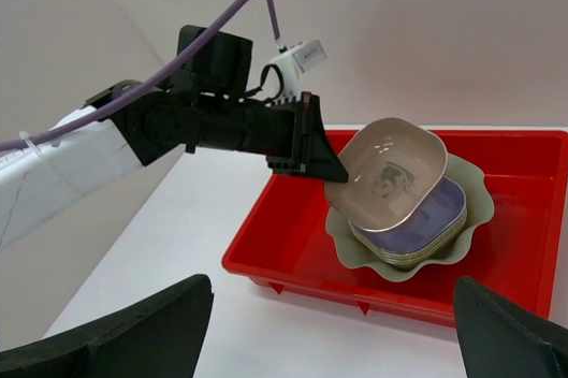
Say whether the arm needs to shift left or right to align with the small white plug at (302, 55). left
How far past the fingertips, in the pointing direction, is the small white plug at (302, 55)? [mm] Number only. 373
